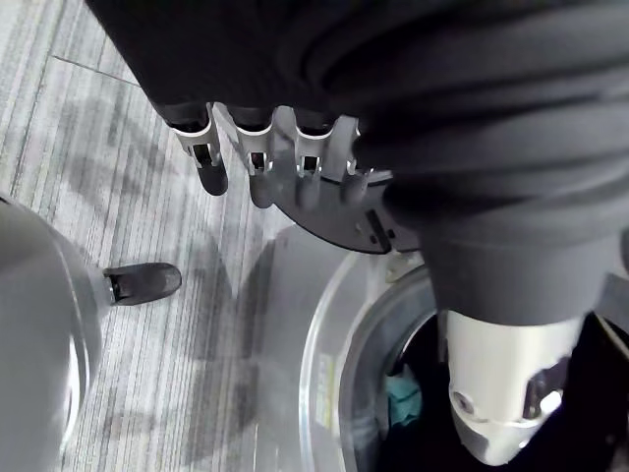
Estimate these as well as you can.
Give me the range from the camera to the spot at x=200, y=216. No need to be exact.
Around 58 cm.

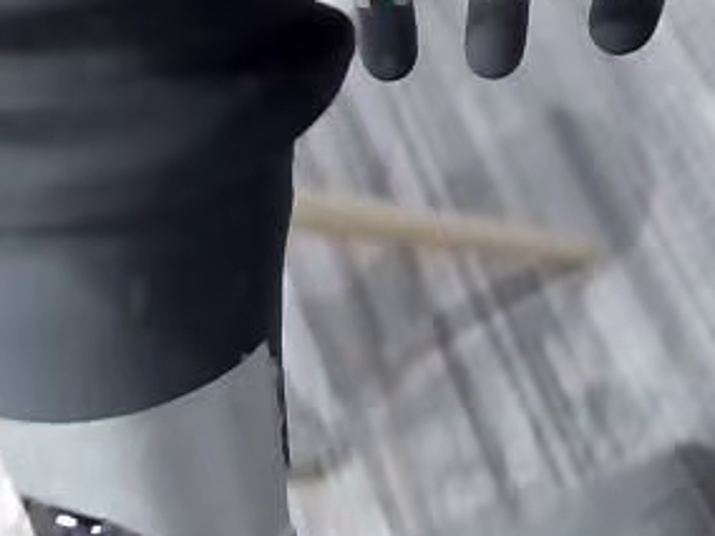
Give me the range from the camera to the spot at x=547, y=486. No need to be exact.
Around 63 cm.

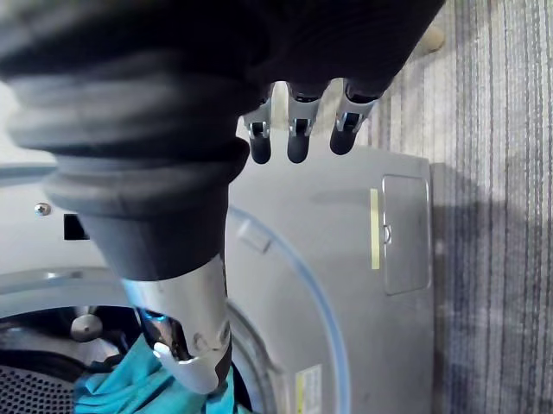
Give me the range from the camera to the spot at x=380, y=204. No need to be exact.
Around 33 cm.

